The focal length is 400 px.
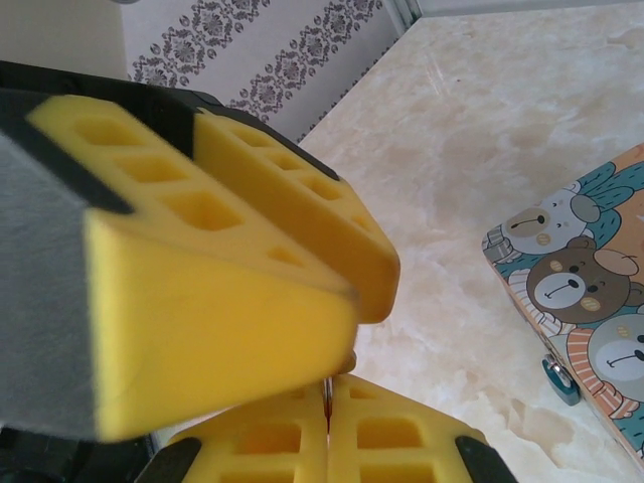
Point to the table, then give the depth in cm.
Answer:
(483,121), 44.7 cm

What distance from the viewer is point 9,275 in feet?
0.15

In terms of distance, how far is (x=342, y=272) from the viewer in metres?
0.08

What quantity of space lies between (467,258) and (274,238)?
32.5 cm

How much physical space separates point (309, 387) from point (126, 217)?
5.2 centimetres

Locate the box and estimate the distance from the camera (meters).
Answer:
(574, 292), 0.220 meters

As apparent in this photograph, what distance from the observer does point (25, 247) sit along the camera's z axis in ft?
0.15

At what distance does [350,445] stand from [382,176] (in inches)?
17.64

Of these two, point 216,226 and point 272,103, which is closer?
point 216,226

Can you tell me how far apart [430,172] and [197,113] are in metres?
0.39

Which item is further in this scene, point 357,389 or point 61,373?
point 357,389

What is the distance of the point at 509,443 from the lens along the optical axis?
0.847 feet

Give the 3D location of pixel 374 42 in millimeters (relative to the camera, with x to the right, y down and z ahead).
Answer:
(99, -382, 740)

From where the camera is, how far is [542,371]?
0.891 ft

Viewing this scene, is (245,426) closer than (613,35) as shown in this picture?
Yes

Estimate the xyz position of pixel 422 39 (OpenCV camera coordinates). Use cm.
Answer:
(16.1, -33.3, 63.4)

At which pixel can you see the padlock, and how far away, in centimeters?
(560, 380), 23.9 centimeters

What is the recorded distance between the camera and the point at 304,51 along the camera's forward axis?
0.68 m

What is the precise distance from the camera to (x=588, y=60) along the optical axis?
412 millimetres

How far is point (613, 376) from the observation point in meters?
0.19
